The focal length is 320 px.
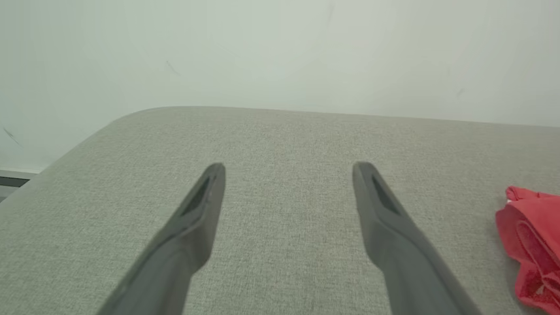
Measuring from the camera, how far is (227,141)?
1.330ft

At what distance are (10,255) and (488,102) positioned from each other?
2.532 feet

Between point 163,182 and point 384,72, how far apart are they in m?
0.487

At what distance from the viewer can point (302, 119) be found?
1.537 feet

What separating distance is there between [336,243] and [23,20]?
0.814 meters

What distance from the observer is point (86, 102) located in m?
0.747

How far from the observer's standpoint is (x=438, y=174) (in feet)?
1.091

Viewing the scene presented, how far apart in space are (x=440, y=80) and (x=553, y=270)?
504mm

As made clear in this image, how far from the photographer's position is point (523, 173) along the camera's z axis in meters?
0.333

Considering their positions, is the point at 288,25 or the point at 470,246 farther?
the point at 288,25

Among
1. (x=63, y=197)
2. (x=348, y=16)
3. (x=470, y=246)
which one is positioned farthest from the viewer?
(x=348, y=16)

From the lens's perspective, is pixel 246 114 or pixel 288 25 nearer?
pixel 246 114

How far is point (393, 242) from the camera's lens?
0.263ft

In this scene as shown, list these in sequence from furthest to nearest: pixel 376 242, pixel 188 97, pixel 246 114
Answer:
1. pixel 188 97
2. pixel 246 114
3. pixel 376 242

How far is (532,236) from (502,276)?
0.036m

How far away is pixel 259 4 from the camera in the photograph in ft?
1.976

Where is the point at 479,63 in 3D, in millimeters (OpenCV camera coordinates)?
(384, -182, 599)

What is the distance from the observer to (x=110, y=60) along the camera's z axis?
2.269ft

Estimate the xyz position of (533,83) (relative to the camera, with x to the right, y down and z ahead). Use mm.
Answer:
(498, -145, 602)

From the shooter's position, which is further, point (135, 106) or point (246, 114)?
point (135, 106)

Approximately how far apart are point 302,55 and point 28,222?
0.518 meters

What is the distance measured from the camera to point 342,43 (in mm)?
616

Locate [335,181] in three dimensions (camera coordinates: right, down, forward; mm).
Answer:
(56, 24, 320)
